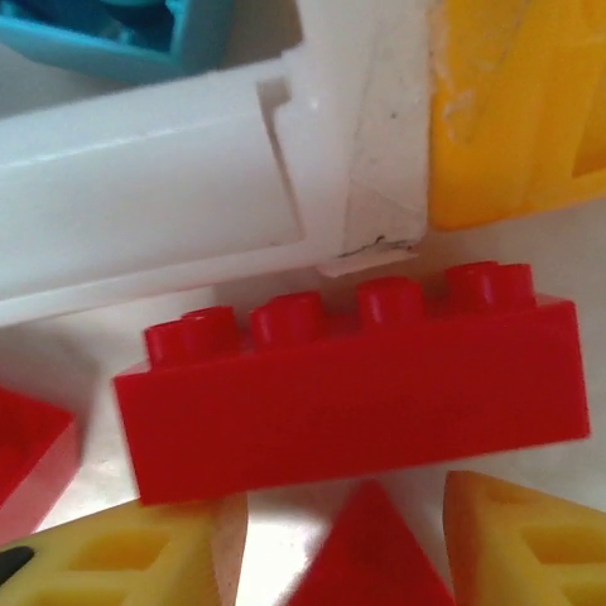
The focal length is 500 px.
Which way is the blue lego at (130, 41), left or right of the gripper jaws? Left
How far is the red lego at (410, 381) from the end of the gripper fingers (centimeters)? 4.2cm
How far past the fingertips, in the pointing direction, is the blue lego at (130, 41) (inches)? 0.6in
